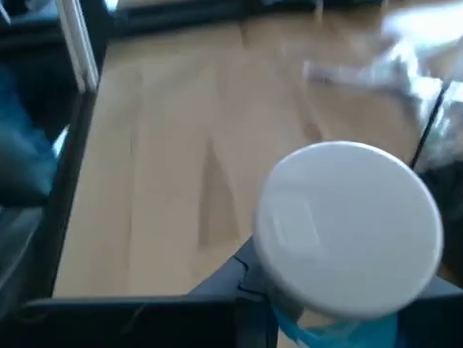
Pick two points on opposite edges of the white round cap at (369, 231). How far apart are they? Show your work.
Real span ≈ 3.2 cm
Edges: (255, 221), (442, 238)
Span in the image = √((442 − 255)² + (238 − 221)²) = 188 px
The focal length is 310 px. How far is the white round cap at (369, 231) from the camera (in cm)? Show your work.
Distance = focal length × real span ÷ span in the image = 310 × 3.2 ÷ 188 = 5.3 cm
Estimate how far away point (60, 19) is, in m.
0.355
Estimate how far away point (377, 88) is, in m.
0.334
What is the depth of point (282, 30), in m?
0.430
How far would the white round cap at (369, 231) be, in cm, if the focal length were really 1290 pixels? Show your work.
Distance = focal length × real span ÷ span in the image = 1290 × 3.2 ÷ 188 = 22.0 cm
